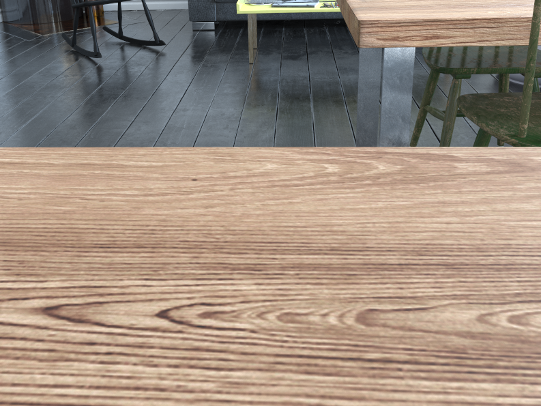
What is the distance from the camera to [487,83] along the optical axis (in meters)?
3.32

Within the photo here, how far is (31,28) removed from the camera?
5102mm

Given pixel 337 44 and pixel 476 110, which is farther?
pixel 337 44

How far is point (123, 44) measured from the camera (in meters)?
4.41

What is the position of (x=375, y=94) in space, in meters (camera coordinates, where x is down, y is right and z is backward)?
(-0.40, 0.39, -2.22)

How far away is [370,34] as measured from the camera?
1.29 metres

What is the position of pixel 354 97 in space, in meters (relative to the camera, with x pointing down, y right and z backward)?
(-0.55, 0.44, -3.13)

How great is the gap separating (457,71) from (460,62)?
0.08 m

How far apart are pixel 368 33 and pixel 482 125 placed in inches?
15.9

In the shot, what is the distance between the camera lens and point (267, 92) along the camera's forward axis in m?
3.22

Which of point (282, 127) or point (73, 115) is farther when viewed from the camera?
point (73, 115)

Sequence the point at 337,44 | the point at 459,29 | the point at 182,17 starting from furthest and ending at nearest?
the point at 182,17 > the point at 337,44 > the point at 459,29

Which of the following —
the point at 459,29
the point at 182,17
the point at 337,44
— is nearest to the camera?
the point at 459,29

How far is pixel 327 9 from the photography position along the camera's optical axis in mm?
3560

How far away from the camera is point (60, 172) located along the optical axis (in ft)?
0.62

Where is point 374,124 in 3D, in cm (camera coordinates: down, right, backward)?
(-30, 40, -228)

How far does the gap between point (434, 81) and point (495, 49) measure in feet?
0.80

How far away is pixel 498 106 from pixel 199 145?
133cm

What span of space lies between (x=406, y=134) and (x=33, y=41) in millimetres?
3866

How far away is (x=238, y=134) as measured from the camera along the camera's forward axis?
2676 mm

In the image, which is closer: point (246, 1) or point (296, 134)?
point (296, 134)

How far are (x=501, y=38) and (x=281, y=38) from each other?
333 centimetres

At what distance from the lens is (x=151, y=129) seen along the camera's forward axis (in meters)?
2.75
